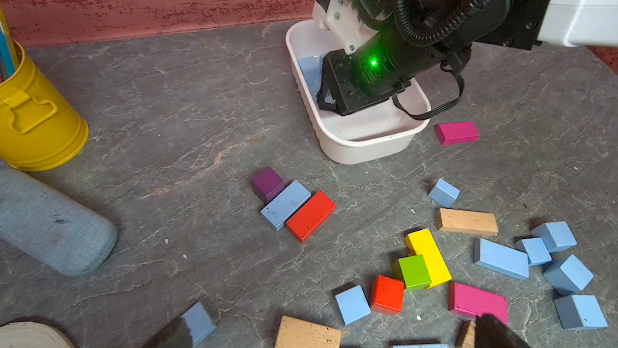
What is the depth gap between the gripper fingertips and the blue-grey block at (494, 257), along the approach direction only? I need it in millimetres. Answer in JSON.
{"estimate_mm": 205}
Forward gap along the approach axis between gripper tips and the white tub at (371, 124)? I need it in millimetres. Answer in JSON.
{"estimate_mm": 371}
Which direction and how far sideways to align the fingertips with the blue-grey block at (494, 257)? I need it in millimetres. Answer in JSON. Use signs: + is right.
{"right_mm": 198}
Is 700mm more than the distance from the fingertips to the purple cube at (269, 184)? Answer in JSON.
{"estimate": true}
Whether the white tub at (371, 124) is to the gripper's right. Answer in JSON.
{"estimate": true}
